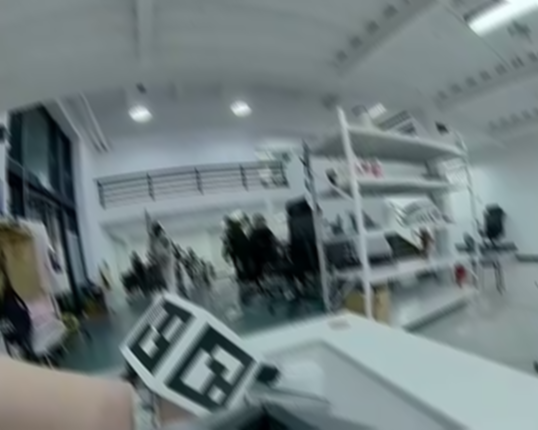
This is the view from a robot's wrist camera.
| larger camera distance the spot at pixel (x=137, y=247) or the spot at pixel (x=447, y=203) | spot at pixel (x=137, y=247) |
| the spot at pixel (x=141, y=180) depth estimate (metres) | 5.92 |
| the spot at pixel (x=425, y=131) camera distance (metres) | 3.09 |
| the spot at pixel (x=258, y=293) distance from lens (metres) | 3.30 |
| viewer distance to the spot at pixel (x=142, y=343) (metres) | 0.17 |
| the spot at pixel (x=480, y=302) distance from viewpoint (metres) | 2.22 |
